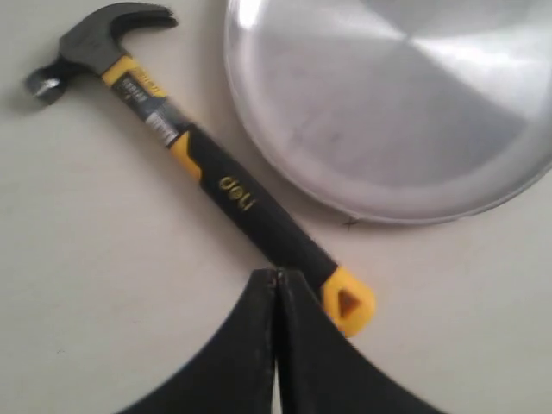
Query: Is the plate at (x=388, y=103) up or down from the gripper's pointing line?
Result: up
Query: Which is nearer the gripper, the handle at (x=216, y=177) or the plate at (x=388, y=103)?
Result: the handle
